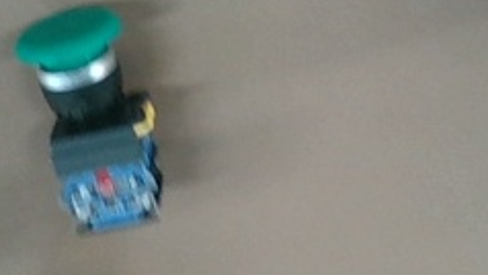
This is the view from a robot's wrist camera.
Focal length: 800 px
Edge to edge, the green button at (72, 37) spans 1.5 in.
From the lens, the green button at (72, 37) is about 10.8 in away.
